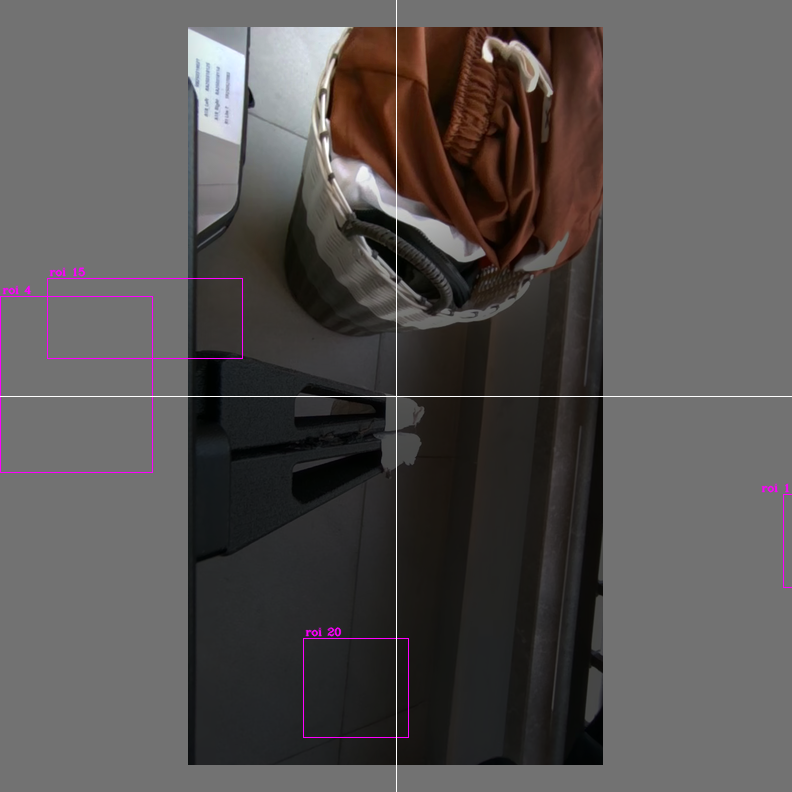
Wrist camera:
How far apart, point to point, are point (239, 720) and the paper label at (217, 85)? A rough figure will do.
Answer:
about 966 millimeters
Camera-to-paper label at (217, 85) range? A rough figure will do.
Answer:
about 417 millimeters
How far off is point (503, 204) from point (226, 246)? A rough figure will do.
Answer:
about 502 millimeters
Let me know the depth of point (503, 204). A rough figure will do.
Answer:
about 408 millimeters
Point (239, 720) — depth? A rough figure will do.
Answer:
about 665 millimeters
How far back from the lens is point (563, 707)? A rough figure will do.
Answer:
about 745 millimeters
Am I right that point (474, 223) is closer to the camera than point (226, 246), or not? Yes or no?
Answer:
yes
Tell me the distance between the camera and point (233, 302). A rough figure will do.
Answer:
about 682 millimeters
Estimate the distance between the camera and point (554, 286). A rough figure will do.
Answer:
about 723 millimeters
